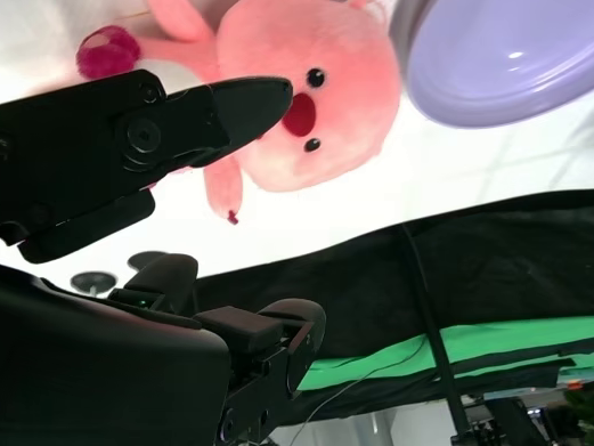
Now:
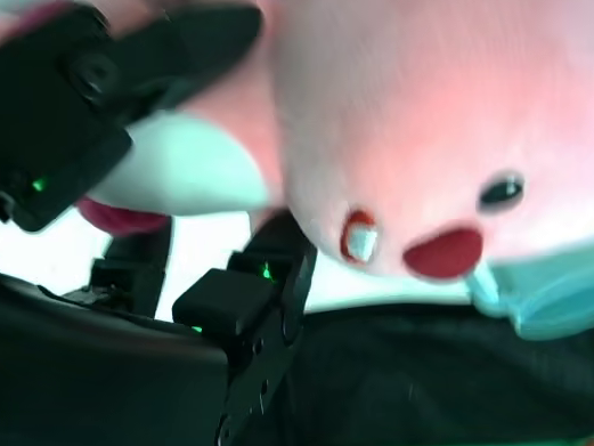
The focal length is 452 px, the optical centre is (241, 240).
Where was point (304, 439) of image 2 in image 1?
[438, 316]
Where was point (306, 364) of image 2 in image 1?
[433, 255]
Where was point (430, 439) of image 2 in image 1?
[548, 309]
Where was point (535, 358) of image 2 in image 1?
out of view
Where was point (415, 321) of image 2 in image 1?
[532, 210]
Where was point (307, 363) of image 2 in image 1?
[434, 254]
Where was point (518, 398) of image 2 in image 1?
out of view
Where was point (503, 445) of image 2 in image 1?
out of view
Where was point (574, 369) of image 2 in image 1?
out of view
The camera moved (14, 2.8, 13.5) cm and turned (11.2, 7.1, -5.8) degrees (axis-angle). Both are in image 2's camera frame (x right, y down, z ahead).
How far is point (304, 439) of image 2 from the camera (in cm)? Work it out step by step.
In image 1: (438, 316)
Lens distortion: small
Without the rotation = (438, 316) rotated by (-11.2, -7.1, 5.8) degrees = (370, 423)
Disparity in x = 370 - 304 = 66 px
Pixels from centre = 370 - 241 = 129 px
Depth = (focal length × move right - pixels from centre × move ahead) / disparity = (452 × 14 - 129 × 13.5) / 66 = (6328 - 1741.5) / 66 = 4586.5 / 66 = 69.5 cm
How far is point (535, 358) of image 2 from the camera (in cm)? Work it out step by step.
In image 1: out of view, so can't triangulate
Depth ≈ 72.9 cm
